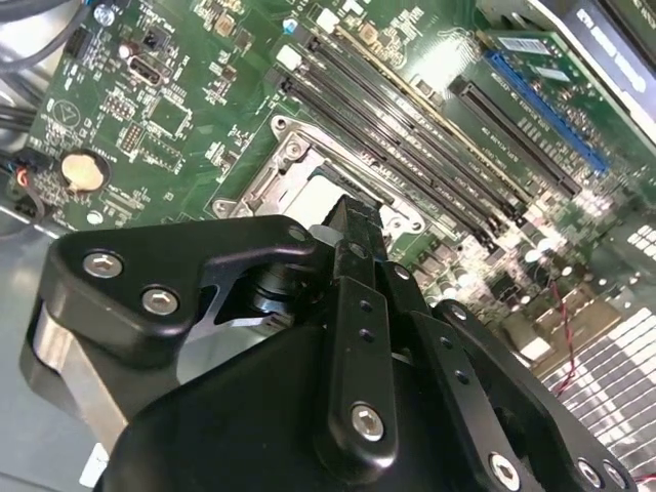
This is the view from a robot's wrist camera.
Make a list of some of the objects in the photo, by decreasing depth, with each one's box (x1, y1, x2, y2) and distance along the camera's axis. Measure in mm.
red wire: [551, 281, 576, 398]; 232 mm
black memory slot: [304, 72, 501, 235]; 220 mm
green motherboard: [28, 0, 656, 321]; 218 mm
black memory slot: [450, 77, 582, 199]; 192 mm

